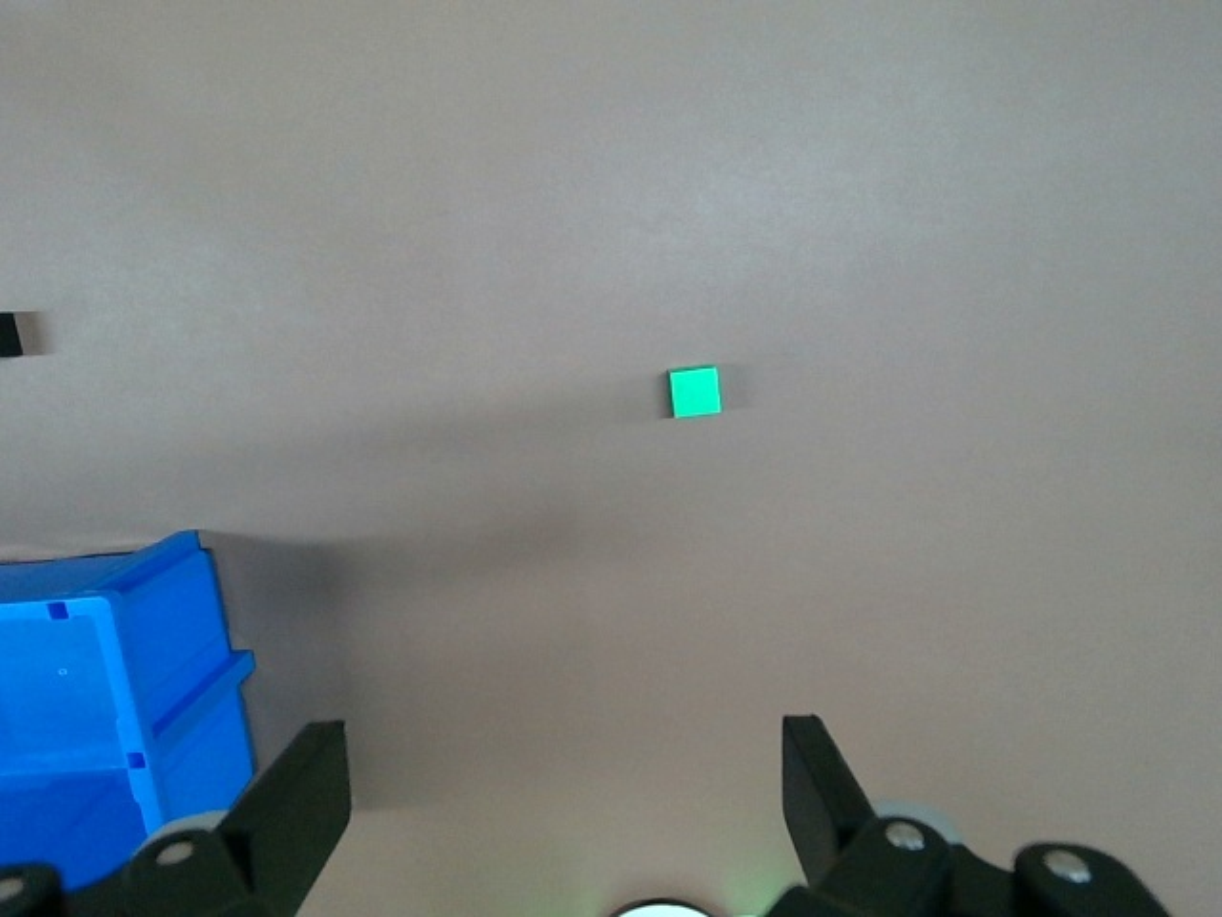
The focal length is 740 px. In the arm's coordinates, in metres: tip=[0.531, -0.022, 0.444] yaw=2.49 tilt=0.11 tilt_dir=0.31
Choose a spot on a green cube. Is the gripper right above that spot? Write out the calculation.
Green cube: at (694, 386)
Going straight down, the gripper lands at: (630, 422)
Offset right in the picture: about 0.050 m
Offset up in the picture: about 0.032 m
Picture right, in the arm's axes = (cos(yaw), sin(yaw)) = (cos(2.49), sin(2.49)) = (-0.795, 0.606)
Picture up, in the arm's axes = (-sin(yaw), cos(yaw)) = (-0.606, -0.795)
Move = offset right * picture right + offset up * picture up = 0.050 * (-0.795, 0.606) + 0.032 * (-0.606, -0.795) = (-0.059, 0.005) m
New position = tip + move = (0.531, -0.022) + (-0.059, 0.005) = (0.472, -0.017) m
Length of the move = sqrt((-0.059)^2 + 0.005^2) = 0.059 m
Lined up (within 0.02 m)? 0.059 >= 0.02, so no
